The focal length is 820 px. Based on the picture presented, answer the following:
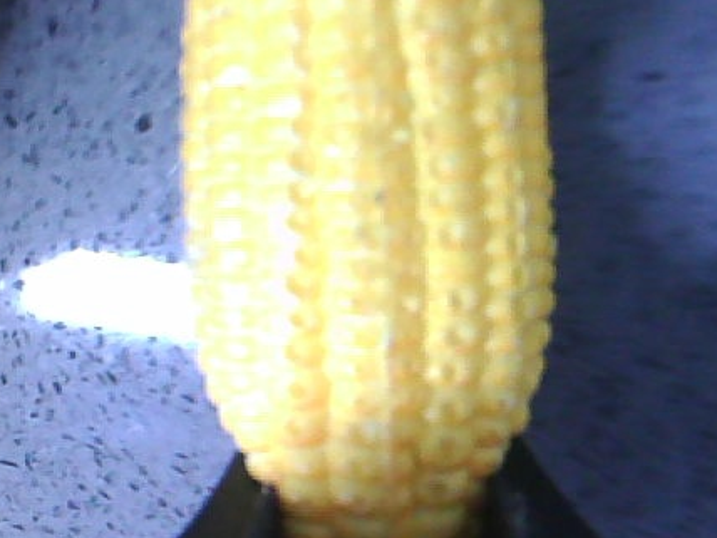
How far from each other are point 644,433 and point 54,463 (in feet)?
0.381

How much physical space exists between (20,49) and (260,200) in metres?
0.099

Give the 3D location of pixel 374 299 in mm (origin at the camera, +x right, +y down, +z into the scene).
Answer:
(2, 3, 82)

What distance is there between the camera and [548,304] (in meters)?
0.091

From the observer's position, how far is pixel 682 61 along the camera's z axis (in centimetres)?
13.7

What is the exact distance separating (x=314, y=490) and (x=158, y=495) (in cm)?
9.2

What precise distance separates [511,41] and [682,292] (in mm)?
73

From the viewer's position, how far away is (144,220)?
0.521ft

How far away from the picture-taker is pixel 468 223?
3.28 inches

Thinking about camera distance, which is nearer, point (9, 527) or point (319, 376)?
point (319, 376)

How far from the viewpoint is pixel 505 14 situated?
86mm

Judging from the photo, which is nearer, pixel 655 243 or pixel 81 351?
pixel 655 243

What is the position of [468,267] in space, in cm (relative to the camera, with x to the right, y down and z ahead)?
(1.1, 0.0, 8.3)

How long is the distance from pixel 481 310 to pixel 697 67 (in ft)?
0.254

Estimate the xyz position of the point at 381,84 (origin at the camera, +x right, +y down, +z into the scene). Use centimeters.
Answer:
(0.2, -1.8, 8.2)

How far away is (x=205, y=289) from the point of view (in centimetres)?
9.1

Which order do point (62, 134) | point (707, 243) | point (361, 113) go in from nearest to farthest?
point (361, 113)
point (707, 243)
point (62, 134)

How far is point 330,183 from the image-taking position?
82 mm

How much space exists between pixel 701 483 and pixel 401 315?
9.0 centimetres

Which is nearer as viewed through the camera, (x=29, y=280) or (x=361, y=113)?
(x=361, y=113)

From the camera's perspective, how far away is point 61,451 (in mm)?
169

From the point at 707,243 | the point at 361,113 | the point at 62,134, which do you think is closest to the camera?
the point at 361,113

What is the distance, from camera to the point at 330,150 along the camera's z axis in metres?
0.082
